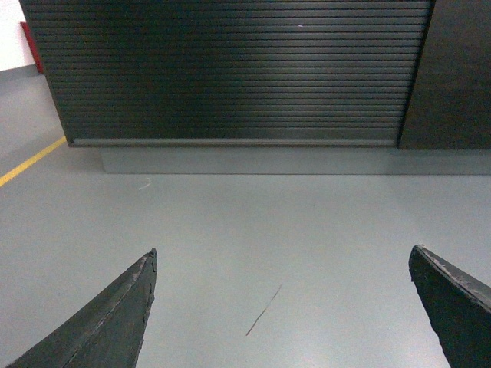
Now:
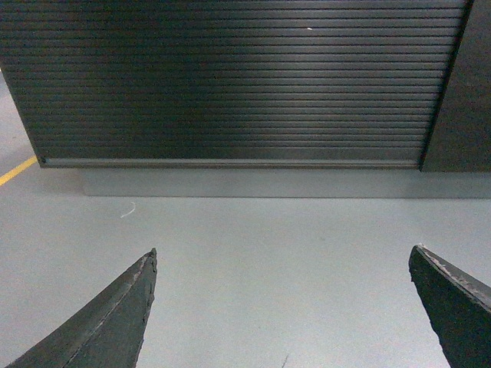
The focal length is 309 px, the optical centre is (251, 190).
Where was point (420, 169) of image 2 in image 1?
[398, 147]
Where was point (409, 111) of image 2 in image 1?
[386, 96]
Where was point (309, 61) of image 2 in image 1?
[300, 53]
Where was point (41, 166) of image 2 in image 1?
[69, 146]
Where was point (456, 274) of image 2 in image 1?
on the gripper
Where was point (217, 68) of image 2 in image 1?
[222, 59]
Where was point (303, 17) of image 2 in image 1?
[295, 15]
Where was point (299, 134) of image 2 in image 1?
[292, 116]
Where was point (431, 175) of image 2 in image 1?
[408, 153]
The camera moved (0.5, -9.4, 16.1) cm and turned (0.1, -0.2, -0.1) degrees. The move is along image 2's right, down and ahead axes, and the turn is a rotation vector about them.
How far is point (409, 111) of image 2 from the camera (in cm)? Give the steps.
Match in image 1: (386, 96)
Lens distortion: small
Without the rotation = (386, 96) rotated by (-0.1, 0.2, 0.1) degrees = (387, 97)
Disparity in x = 387 - 409 = -22 px
Pixels from centre = 387 - 251 = 136 px
Depth = (focal length · move right - pixels from centre · move ahead) / disparity = (309 · 0.5 - 136 · 16.1) / (-22) = (154.5 - 2189.6) / (-22) = -2035.1 / (-22) = 92.5 cm
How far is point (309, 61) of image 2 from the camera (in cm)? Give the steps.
Match in image 1: (300, 53)
Lens distortion: small
Without the rotation = (300, 53) rotated by (-0.1, 0.2, 0.1) degrees = (301, 54)
Disparity in x = 301 - 309 = -8 px, too small to triangulate
Depth by eye ≈ 88.5 cm
